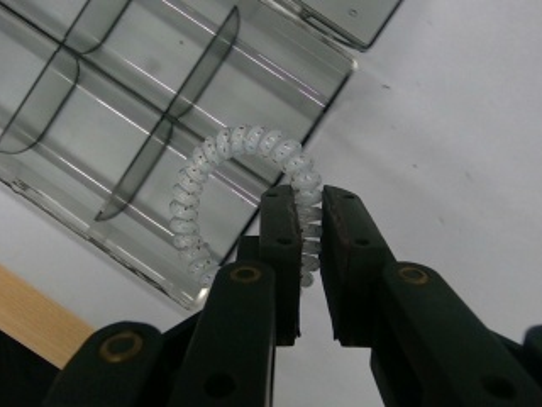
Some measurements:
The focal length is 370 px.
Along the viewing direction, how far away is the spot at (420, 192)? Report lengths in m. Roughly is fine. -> Depth: 0.19 m.
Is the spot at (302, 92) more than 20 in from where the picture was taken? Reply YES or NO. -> NO
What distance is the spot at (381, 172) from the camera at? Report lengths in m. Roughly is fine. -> Estimated at 0.19 m.
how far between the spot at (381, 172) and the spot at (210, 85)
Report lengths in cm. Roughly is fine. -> It's about 10 cm.
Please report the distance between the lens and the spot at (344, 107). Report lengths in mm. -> Its depth is about 191 mm.
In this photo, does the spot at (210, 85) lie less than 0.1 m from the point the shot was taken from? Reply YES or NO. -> NO
